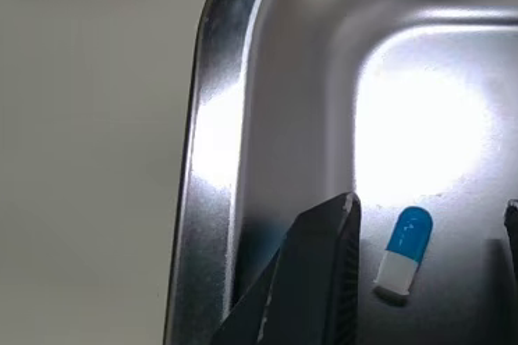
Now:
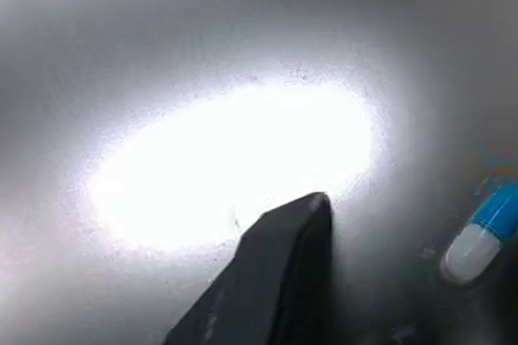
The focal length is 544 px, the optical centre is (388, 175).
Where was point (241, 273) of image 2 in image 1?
on the gripper
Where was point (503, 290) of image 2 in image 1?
moved
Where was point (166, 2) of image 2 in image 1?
out of view
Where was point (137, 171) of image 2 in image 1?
out of view
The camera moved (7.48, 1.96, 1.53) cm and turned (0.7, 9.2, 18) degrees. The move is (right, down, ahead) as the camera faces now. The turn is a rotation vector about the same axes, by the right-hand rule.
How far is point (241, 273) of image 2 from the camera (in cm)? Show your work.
Match in image 1: it moves with the camera, so can't triangulate
Depth by eye ≈ 7.1 cm
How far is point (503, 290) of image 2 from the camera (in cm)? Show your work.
Match in image 1: it moved, so can't triangulate
Depth by eye ≈ 10.5 cm
